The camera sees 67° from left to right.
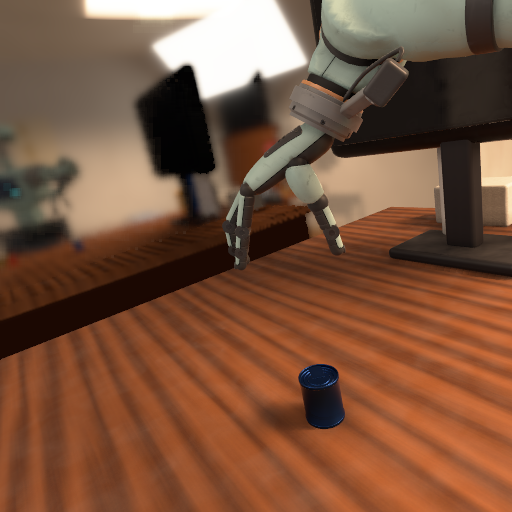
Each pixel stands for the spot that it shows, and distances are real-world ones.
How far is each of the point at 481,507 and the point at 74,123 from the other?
1.062m

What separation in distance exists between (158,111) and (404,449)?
3.328 ft

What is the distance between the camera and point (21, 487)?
0.420 meters

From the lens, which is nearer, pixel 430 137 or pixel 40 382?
pixel 40 382

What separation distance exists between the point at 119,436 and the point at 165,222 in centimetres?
74.5

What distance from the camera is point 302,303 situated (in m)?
0.728

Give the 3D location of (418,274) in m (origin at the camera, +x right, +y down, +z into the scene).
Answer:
(0.314, 0.036, 0.749)

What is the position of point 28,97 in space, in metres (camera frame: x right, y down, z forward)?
(-0.536, -0.374, 0.914)

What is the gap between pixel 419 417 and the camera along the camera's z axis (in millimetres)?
402

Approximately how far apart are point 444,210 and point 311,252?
13.02 inches

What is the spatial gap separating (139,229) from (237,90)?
530 mm

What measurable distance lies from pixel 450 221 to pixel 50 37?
0.998 m

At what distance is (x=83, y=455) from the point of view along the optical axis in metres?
0.449

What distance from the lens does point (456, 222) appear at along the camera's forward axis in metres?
0.766

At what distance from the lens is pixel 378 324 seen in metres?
0.598

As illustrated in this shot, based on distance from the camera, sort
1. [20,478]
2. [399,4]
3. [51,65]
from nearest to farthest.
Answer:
[399,4] → [20,478] → [51,65]

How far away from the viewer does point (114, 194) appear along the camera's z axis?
104.8 centimetres

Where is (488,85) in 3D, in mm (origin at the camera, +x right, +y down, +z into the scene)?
(372, -273, 621)

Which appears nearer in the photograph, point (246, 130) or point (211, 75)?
point (211, 75)

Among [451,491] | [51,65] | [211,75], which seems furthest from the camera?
[211,75]

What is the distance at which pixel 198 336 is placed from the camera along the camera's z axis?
2.242 ft

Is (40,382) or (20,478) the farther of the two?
(40,382)

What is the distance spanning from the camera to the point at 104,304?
1.070 meters
